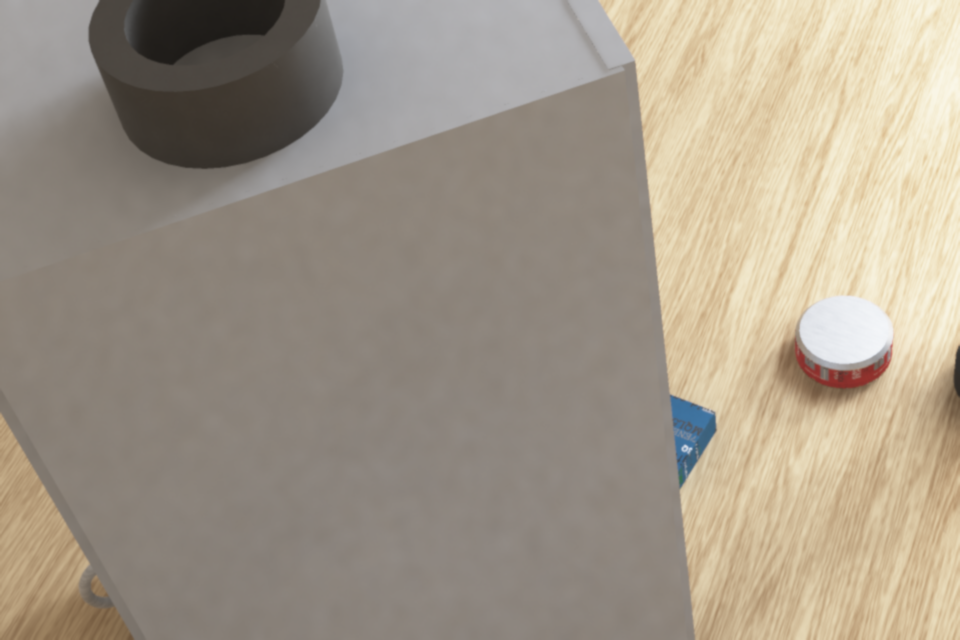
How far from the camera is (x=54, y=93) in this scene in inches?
33.39

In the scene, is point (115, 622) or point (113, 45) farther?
point (115, 622)

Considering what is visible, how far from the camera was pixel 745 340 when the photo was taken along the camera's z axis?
62.14 inches

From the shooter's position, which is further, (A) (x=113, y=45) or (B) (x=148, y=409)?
(B) (x=148, y=409)

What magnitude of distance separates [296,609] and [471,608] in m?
0.119

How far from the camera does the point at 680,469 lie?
1466 mm

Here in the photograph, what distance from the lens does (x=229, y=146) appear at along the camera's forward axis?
78.7cm

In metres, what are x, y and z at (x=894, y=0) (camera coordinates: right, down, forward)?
(0.442, -0.340, 1.845)

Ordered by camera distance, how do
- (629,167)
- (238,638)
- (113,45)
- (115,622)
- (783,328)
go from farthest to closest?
1. (783,328)
2. (115,622)
3. (238,638)
4. (629,167)
5. (113,45)

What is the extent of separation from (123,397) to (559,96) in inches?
10.18

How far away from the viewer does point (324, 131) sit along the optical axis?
0.802 metres

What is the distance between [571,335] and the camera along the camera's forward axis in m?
0.922

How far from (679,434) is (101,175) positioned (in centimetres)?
78.2

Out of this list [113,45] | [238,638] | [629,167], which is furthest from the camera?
[238,638]

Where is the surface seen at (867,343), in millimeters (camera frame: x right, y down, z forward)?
(338, 21, 1512)

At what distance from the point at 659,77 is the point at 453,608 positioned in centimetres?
88.9

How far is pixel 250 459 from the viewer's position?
2.987 ft

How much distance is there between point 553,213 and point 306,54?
0.151 meters

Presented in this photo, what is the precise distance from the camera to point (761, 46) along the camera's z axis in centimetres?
182.9

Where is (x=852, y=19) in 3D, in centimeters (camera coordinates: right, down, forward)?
(39.5, -31.9, 183.5)

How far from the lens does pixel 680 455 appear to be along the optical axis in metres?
1.471

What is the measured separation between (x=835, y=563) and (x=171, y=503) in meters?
0.683
